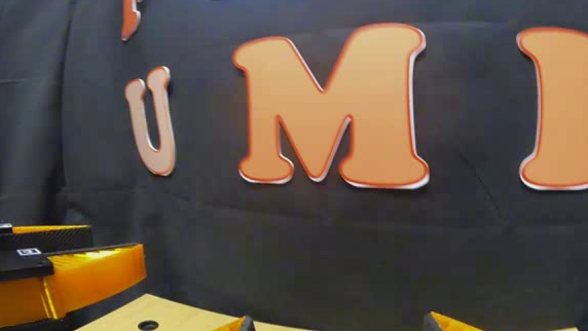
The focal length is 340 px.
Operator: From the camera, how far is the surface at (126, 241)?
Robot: About 97.6 cm.
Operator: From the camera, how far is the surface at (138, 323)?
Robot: About 72.7 cm.
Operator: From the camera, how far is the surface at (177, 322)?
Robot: About 75.0 cm.
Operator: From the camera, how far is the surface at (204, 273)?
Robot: About 79.3 cm.
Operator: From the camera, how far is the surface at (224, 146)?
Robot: About 69.2 cm.
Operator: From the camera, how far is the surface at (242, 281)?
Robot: About 73.2 cm.
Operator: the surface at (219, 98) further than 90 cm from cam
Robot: No.
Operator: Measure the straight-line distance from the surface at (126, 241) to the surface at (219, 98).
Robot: About 66.1 cm.
